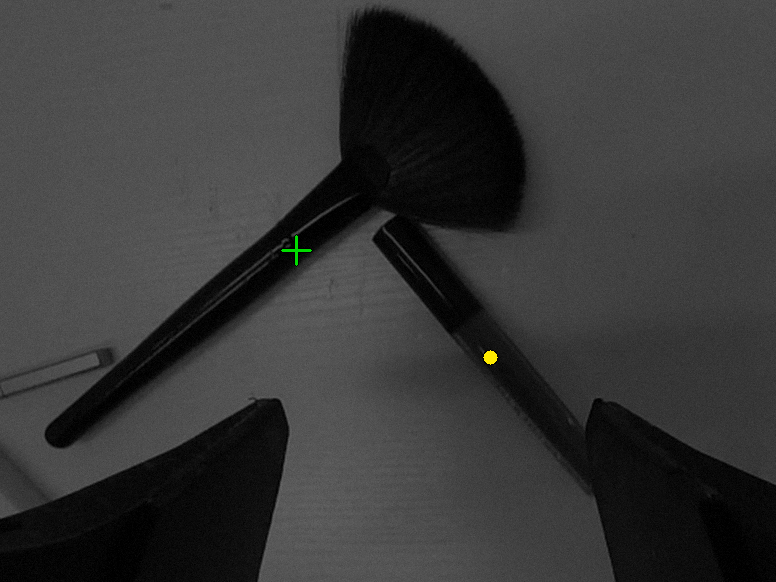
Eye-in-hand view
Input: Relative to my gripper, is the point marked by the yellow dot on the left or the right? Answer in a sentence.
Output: Aligning the TCP with the point marked by the yellow dot requires a shift to the right.
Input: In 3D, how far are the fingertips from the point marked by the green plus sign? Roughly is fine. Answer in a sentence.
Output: The point marked by the green plus sign lies roughly 0.08 meters from the fingertips.
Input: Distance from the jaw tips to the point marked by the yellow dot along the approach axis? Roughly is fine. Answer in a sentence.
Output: Projected onto the approach axis, the distance from the fingertips to the point marked by the yellow dot comes to 0.04 meters.
